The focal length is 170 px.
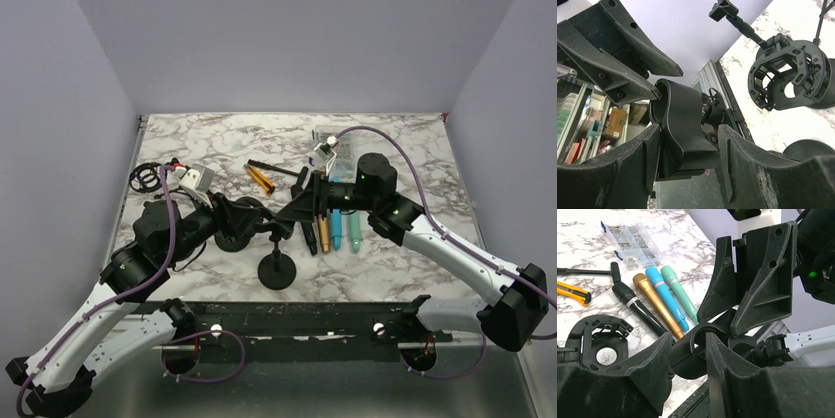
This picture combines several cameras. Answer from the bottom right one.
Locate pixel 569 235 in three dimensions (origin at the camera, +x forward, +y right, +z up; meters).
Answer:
(0.503, -0.382, 0.238)

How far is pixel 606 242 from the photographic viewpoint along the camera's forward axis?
1.821 feet

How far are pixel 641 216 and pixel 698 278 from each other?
35.2 centimetres

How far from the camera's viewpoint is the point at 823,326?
71.0 centimetres

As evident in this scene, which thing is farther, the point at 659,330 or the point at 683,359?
the point at 659,330

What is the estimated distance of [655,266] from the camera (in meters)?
0.605

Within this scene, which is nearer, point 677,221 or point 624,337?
point 624,337

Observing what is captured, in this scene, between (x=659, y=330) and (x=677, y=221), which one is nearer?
(x=659, y=330)

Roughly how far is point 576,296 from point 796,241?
0.472m

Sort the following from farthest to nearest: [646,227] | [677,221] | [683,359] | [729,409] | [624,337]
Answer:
[677,221] > [646,227] > [624,337] > [683,359] > [729,409]

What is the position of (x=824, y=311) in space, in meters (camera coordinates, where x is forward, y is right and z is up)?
(0.684, 0.519, 0.015)

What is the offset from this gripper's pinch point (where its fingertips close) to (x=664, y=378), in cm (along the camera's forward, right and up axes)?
(-3.1, -1.6, -2.5)

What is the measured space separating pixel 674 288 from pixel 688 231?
1.317 ft

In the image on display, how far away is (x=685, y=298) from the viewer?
566mm

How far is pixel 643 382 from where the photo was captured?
2.75 inches

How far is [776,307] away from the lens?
0.664ft

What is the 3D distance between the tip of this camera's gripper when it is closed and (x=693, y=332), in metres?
0.008

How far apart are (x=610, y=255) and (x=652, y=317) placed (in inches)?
10.19

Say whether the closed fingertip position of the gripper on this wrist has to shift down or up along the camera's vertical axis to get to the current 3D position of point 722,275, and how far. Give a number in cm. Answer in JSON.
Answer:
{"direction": "up", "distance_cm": 7.2}

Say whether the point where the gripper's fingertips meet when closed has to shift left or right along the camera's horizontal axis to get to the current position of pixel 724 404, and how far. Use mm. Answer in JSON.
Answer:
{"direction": "right", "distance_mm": 17}

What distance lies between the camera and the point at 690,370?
157 mm

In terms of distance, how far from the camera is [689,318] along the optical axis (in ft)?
1.884

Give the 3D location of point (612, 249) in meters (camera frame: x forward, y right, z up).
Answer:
(0.553, -0.278, 0.216)

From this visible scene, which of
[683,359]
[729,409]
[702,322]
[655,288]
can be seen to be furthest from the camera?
[655,288]

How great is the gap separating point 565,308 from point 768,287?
45.4cm

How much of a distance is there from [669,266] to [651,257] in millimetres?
79

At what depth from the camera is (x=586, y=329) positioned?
8.92 inches
